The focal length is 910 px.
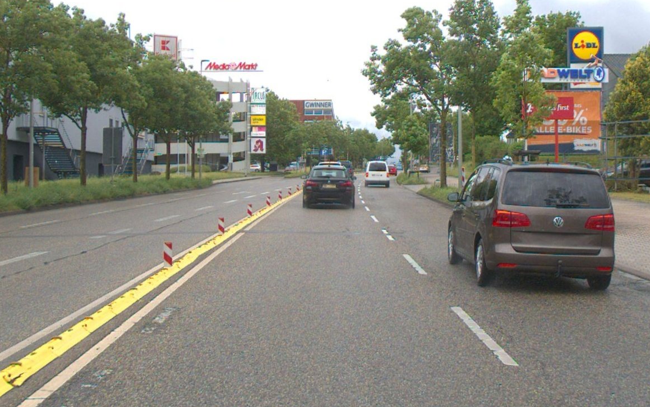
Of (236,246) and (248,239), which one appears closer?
(236,246)

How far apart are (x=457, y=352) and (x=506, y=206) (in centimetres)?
380

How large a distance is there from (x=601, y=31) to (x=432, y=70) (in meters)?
34.7

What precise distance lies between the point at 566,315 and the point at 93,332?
4695mm

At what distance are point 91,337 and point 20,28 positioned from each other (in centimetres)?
3042

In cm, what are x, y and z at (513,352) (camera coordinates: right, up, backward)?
(154, -116, -742)

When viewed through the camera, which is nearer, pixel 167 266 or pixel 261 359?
pixel 261 359

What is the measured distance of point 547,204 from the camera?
10.9 metres

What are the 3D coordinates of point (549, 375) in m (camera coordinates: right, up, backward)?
(1.66, -1.21, -6.68)

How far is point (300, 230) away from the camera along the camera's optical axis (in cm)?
2035

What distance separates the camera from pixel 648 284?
12475mm

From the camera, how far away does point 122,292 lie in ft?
35.7

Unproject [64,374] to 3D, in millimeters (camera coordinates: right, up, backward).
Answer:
(-1877, -1175, -6627)

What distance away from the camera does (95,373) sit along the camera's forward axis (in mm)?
6694

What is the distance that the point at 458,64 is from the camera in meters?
34.7

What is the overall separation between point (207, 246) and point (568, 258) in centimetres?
716

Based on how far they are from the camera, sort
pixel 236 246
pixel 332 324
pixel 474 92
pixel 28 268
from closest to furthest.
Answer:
1. pixel 332 324
2. pixel 28 268
3. pixel 236 246
4. pixel 474 92

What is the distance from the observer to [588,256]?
1076 cm

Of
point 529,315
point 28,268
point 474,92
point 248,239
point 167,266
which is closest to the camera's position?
point 529,315

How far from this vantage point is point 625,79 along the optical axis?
41311mm

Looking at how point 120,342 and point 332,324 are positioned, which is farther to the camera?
point 332,324

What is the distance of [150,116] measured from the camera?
187ft

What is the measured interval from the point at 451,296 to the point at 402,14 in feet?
123
